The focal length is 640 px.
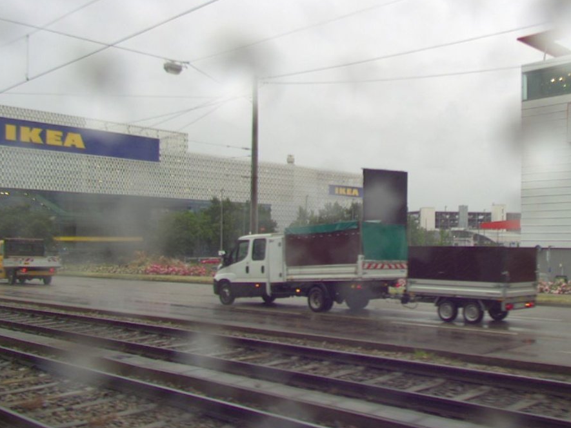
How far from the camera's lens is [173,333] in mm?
12333

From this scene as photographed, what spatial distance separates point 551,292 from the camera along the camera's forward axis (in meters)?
14.4

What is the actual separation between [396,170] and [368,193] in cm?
193

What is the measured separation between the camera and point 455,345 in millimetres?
14486

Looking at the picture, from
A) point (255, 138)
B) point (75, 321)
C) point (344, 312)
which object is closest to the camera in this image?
point (75, 321)

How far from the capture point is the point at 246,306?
19691mm

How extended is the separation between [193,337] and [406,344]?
7.10 meters

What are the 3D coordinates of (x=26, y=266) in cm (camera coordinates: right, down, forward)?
(-1264, 256, 3340)

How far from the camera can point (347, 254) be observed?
16.8 metres

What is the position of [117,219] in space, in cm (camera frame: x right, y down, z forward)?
(-1562, 57, 6311)

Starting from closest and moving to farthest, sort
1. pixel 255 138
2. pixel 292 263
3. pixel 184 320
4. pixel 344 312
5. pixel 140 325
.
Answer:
pixel 140 325
pixel 184 320
pixel 344 312
pixel 292 263
pixel 255 138

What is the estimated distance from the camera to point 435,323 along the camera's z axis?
1399 cm

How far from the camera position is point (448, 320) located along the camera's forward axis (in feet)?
48.0

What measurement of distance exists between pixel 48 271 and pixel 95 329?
2210cm

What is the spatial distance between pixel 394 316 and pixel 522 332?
4290 millimetres

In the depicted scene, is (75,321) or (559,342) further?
(75,321)

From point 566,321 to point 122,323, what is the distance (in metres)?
9.72

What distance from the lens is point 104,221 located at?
6221 centimetres

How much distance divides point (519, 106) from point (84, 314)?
67877 mm

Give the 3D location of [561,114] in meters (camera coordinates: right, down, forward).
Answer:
(31.33, -11.02, 70.41)

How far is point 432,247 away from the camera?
1510cm

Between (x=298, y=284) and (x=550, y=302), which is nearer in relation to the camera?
(x=550, y=302)

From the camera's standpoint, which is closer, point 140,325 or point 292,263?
point 140,325
